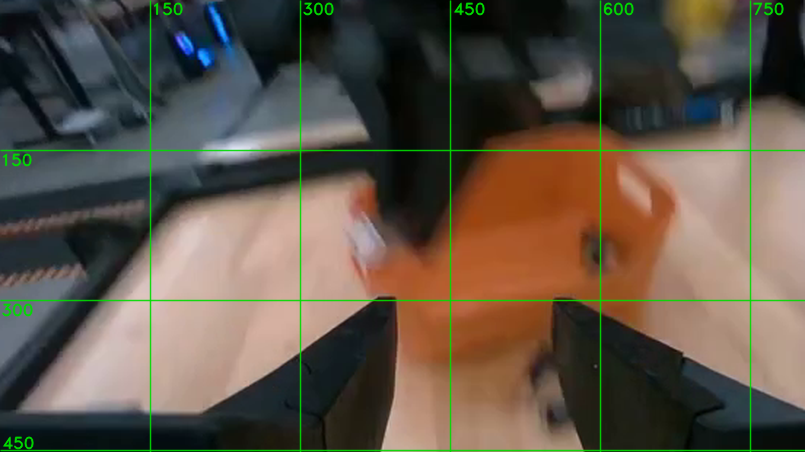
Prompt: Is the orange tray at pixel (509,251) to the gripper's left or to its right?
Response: Right, no doubt.

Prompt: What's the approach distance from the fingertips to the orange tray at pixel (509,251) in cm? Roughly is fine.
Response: Estimated 26 cm.

